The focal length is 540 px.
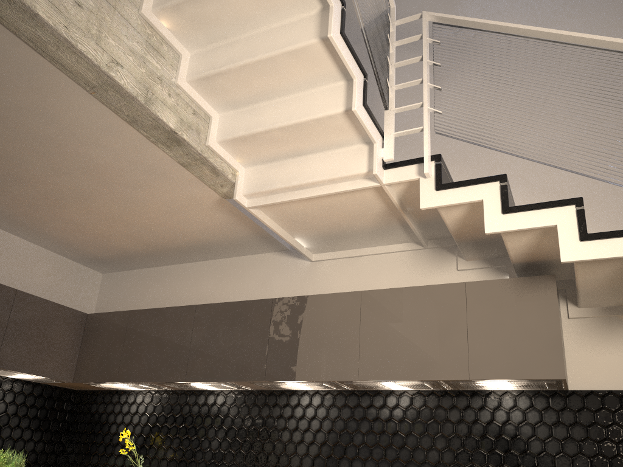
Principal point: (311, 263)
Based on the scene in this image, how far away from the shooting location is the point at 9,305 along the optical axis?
357cm

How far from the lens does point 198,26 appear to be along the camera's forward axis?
257cm

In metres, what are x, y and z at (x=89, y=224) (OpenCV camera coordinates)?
(-1.54, -0.27, 3.75)

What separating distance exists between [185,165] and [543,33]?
1902mm

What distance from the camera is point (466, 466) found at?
2910mm

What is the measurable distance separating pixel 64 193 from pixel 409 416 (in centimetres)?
249

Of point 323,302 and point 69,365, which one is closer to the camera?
point 323,302

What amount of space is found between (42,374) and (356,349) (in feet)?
7.35

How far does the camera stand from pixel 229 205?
3.34 metres

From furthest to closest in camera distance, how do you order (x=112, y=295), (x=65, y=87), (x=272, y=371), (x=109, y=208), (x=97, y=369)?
(x=112, y=295), (x=97, y=369), (x=109, y=208), (x=272, y=371), (x=65, y=87)

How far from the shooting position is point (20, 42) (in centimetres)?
212

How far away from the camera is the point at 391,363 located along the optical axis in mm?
2939

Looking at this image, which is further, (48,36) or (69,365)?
(69,365)

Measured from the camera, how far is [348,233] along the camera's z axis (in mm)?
3446

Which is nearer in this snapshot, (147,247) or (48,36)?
(48,36)

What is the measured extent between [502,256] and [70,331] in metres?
3.06

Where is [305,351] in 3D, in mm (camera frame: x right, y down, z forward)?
(-38, 526, 3197)

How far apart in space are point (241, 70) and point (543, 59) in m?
1.42

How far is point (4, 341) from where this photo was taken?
138 inches

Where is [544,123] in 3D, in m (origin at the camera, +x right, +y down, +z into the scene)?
(1.04, -0.62, 2.40)

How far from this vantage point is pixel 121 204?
341cm

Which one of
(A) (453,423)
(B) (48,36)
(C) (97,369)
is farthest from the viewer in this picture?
(C) (97,369)

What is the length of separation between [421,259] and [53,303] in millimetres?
2615
